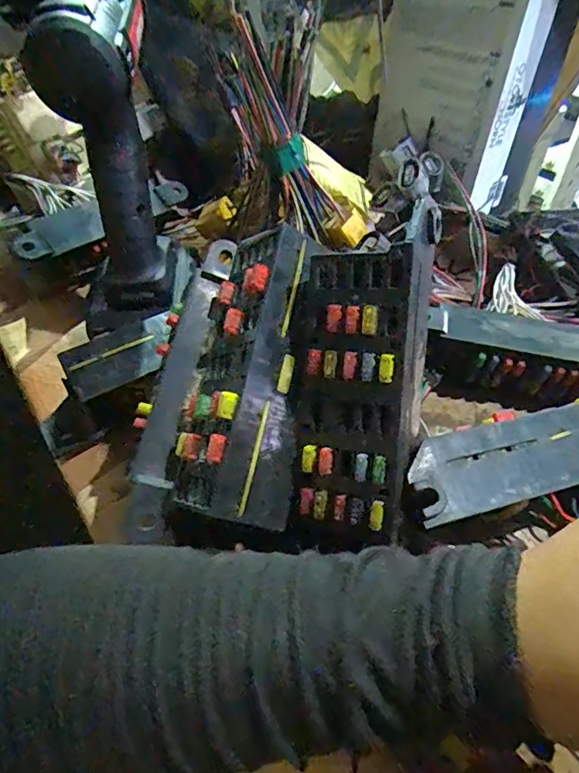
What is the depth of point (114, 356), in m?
0.28
